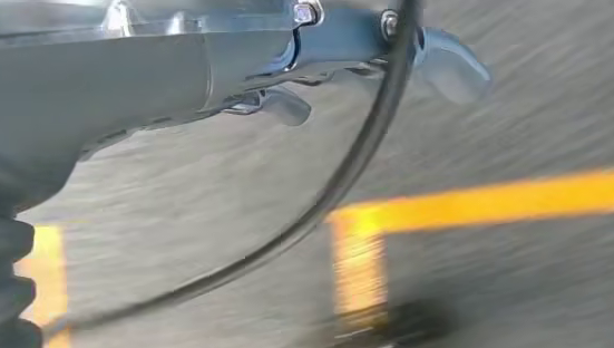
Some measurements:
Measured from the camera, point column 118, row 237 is 1003 mm away.
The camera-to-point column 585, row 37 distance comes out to 597 mm.
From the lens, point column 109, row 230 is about 1015 mm away.
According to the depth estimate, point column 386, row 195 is 731 mm from the camera.
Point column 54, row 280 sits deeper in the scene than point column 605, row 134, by 515 mm.
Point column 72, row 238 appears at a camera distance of 1064 mm.
